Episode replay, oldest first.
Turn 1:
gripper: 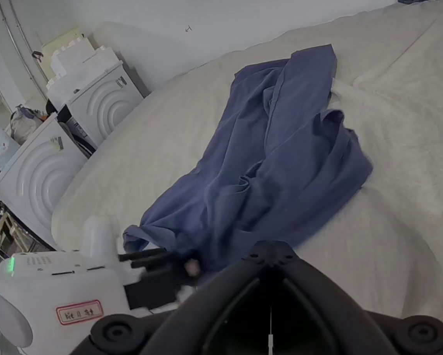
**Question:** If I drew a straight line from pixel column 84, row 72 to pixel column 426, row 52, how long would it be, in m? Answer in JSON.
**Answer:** {"result_m": 1.75}

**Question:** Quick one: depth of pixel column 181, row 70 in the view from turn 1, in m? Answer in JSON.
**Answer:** {"result_m": 1.43}

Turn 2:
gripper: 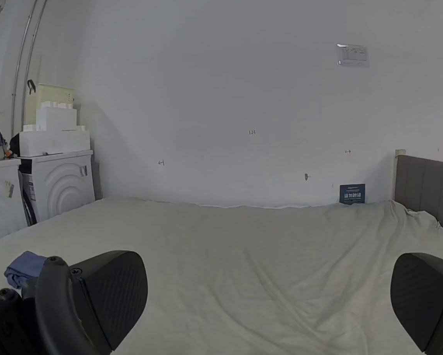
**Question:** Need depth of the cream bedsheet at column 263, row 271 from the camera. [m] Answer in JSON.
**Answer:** {"result_m": 0.66}

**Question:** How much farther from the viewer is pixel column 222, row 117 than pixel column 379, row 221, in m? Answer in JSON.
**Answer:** {"result_m": 0.54}

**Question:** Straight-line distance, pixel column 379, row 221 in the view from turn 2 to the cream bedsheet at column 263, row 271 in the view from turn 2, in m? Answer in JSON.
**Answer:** {"result_m": 0.62}

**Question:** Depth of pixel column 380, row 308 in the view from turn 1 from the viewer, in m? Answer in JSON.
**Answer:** {"result_m": 0.13}

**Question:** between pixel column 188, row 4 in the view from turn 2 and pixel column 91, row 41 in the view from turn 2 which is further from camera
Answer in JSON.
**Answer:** {"result": "pixel column 91, row 41 in the view from turn 2"}

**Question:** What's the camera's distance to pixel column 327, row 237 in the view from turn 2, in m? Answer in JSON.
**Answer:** {"result_m": 0.82}

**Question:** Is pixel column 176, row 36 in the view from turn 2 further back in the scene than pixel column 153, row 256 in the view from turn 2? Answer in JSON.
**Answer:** {"result": true}

